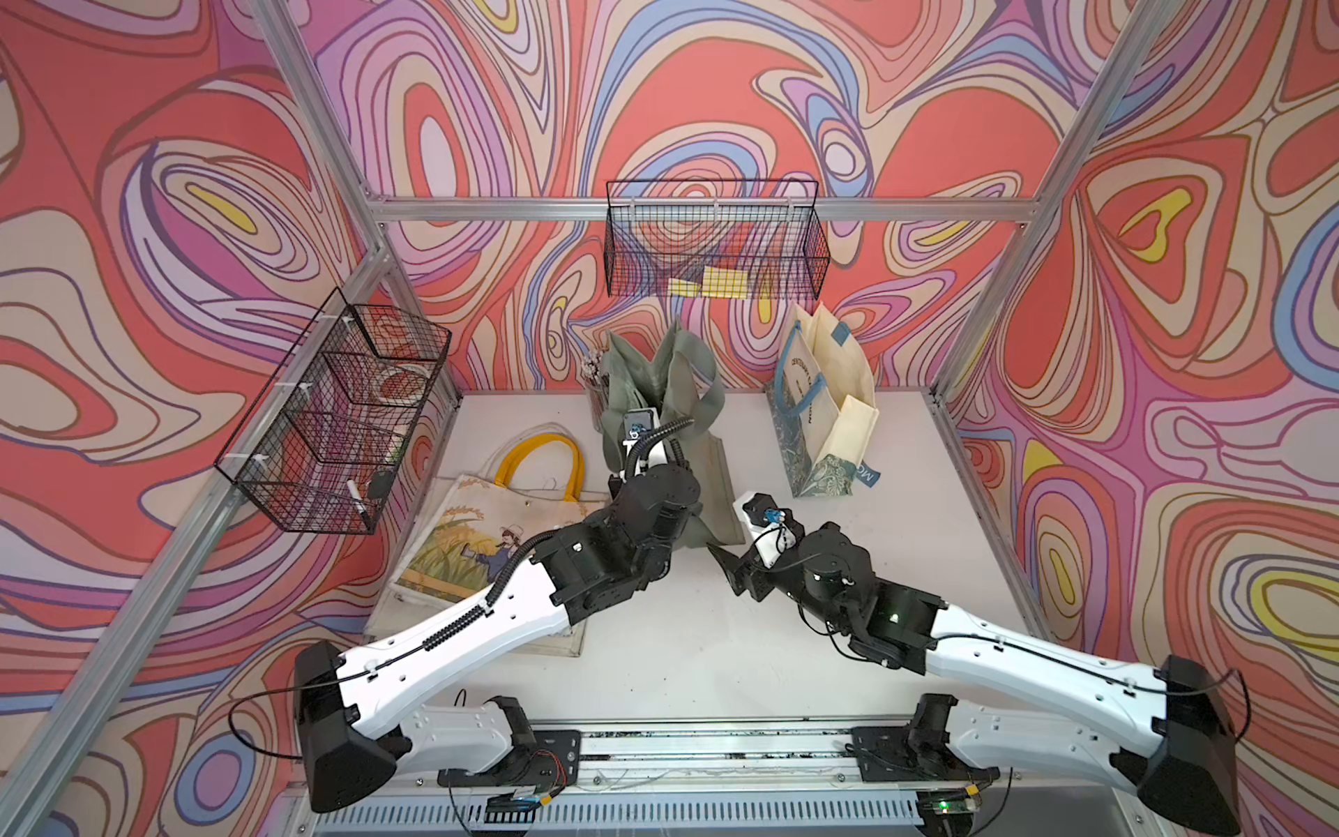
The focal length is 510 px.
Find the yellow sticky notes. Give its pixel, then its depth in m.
(715, 282), 0.934 m
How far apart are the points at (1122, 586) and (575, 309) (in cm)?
106.9
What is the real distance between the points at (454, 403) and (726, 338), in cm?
67.7
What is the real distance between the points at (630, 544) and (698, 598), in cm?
46.7
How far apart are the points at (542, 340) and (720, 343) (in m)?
0.403
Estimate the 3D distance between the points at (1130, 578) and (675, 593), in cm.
69.2
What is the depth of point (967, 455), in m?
1.173
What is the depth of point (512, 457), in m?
1.085
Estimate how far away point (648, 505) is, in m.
0.465
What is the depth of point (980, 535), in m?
0.996
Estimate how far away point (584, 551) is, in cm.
48.8
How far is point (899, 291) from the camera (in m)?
1.061
